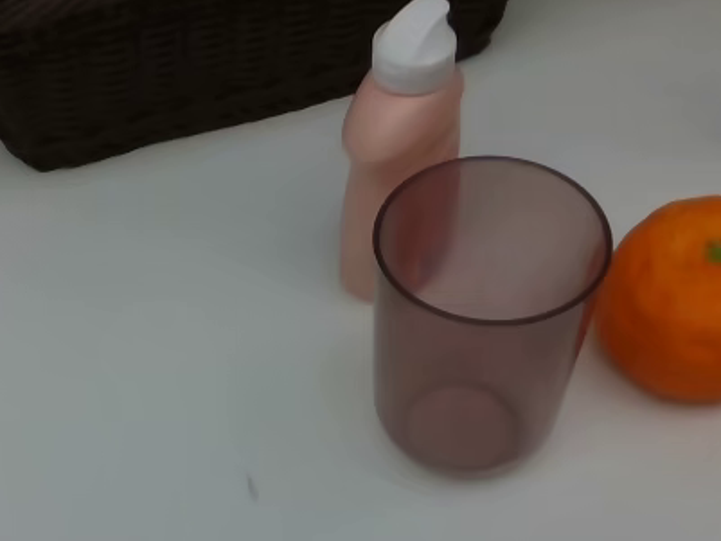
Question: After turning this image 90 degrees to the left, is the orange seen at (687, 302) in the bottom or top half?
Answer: Top.

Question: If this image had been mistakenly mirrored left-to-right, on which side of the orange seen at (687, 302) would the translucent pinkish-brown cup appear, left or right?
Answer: Right.

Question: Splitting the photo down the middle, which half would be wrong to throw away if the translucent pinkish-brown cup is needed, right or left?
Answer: Right.

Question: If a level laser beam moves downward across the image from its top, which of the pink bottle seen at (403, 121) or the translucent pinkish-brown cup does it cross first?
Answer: The pink bottle.

